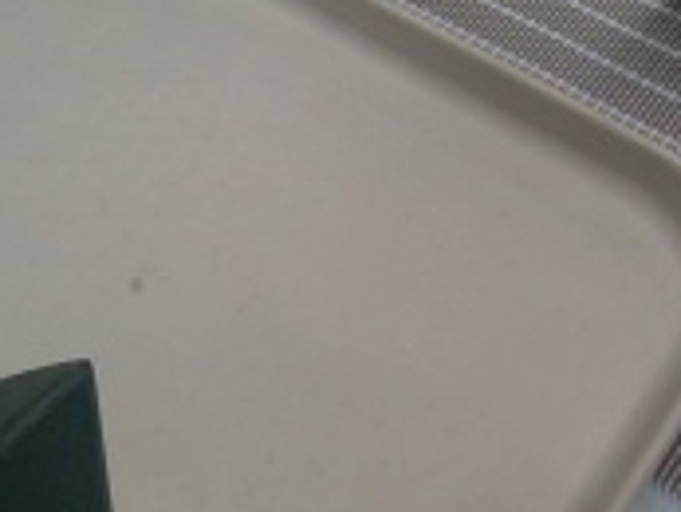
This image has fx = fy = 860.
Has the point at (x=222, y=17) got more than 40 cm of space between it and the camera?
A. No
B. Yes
A.
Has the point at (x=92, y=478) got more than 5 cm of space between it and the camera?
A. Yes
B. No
A.
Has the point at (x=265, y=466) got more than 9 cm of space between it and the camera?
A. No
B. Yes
B.
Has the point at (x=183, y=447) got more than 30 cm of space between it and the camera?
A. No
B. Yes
A.
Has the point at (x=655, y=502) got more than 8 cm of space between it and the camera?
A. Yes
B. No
A.
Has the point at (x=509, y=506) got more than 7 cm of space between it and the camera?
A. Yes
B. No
A.
